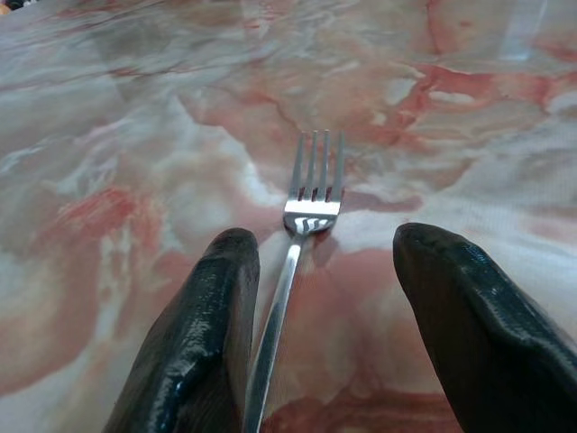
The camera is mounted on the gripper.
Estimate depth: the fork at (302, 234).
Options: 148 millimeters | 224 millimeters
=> 148 millimeters
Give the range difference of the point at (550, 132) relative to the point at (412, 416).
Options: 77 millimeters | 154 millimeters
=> 77 millimeters
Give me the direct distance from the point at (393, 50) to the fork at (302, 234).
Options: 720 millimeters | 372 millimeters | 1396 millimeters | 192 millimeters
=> 192 millimeters
